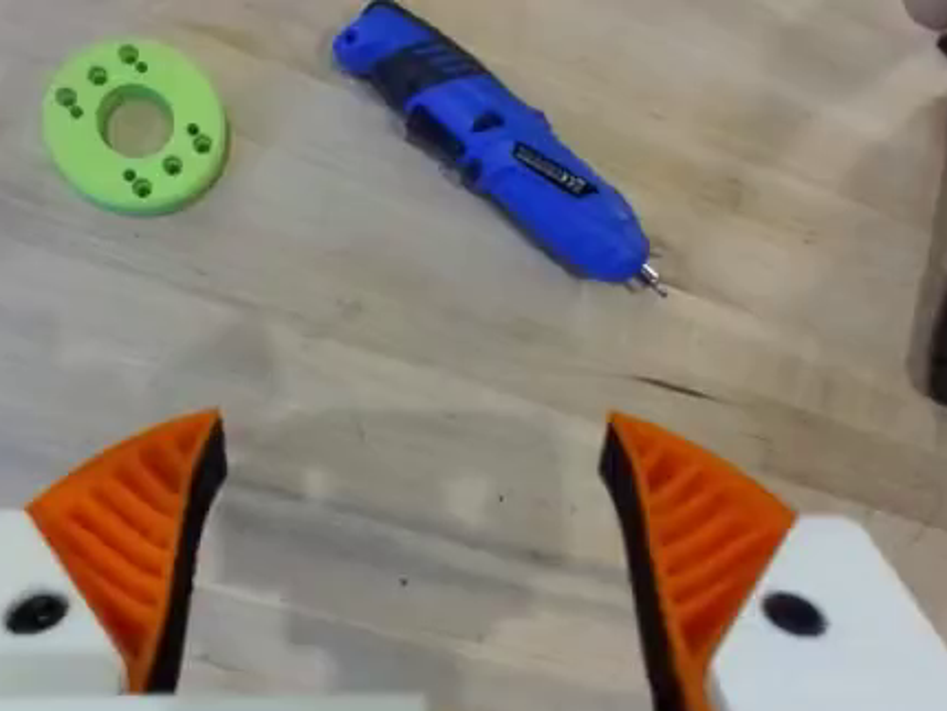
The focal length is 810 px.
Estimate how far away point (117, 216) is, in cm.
44.3
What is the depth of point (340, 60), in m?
0.444
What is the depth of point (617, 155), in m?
0.505
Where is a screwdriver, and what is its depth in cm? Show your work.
Pixel: (501, 141)
Opposite edges: (473, 190), (541, 112)
Span in pixels = √((541 − 473)² + (190 − 112)²) = 103 px
Actual span ≈ 5.7 cm
Distance from the camera = focal length × actual span / span in pixels = 810 × 5.7 / 103 = 44.8 cm
